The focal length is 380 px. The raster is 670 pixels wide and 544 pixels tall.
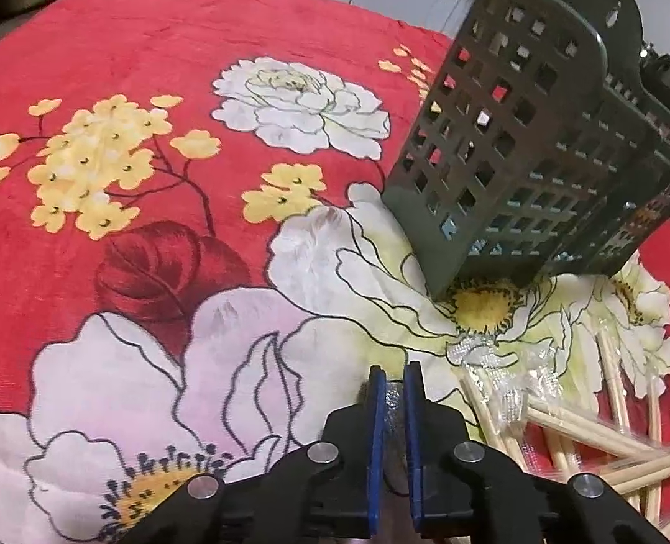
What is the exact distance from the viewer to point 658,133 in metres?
0.104

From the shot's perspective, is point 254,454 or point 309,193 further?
point 309,193

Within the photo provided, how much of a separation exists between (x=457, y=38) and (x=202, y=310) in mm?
142

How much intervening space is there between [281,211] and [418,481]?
11.4 cm

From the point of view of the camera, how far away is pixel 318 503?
6.8 centimetres

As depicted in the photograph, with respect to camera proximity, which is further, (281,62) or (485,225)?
(281,62)

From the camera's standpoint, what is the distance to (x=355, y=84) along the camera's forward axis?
0.249m

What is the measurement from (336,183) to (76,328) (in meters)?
0.126

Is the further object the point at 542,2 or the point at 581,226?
the point at 581,226

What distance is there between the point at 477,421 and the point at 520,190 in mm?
86

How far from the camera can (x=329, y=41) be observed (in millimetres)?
296

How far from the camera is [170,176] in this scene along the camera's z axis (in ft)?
0.486

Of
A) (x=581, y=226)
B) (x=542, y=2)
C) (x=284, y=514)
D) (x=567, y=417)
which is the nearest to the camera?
(x=284, y=514)

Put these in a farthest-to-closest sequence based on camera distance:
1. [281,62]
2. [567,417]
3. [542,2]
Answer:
[281,62], [567,417], [542,2]

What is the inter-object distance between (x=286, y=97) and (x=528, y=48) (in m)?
0.146

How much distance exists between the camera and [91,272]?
11.1cm

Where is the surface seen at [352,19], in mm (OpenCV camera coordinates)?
(10, -295, 377)

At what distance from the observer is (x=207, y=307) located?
0.118 metres

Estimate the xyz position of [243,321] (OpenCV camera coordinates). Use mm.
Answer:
(-29, 15, 118)

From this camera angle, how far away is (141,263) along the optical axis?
120 mm

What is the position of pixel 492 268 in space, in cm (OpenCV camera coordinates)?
(7.0, -0.2, 16.1)

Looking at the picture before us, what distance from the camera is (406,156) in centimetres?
17.5

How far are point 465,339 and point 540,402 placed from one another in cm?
4.1
